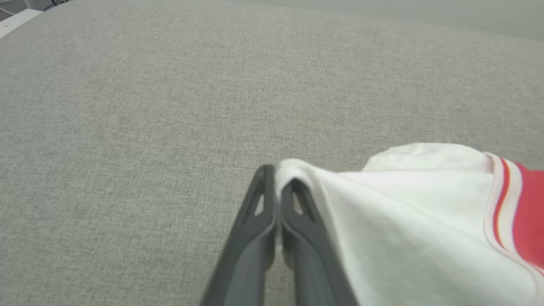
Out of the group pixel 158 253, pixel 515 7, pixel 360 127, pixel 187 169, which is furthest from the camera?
pixel 515 7

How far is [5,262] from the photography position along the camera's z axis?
15.2 cm

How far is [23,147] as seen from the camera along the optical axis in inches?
7.90

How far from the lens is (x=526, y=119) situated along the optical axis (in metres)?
0.25

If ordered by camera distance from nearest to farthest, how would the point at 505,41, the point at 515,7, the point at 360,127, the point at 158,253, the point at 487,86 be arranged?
the point at 158,253 → the point at 360,127 → the point at 487,86 → the point at 505,41 → the point at 515,7

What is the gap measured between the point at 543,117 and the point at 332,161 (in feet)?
0.62

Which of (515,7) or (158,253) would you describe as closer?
(158,253)

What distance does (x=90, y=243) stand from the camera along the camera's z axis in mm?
162

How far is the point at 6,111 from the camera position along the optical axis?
22.4 centimetres

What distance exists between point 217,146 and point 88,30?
0.22m

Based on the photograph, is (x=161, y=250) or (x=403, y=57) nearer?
(x=161, y=250)

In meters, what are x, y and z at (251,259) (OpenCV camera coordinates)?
(-0.004, 0.023, 0.068)

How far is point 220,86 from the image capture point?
0.844 ft

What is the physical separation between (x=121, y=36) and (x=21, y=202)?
0.644 ft

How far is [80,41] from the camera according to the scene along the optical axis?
0.30m

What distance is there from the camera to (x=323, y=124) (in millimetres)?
234

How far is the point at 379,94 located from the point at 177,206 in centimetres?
18.3

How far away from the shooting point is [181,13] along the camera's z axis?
357mm

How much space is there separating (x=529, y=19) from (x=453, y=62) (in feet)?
1.52

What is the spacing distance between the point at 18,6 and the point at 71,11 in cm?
111.2

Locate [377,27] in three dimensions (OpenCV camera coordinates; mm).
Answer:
(118, -142, 360)

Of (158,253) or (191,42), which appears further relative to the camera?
(191,42)

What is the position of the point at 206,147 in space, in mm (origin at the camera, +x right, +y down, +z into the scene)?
(-43, -4, 211)
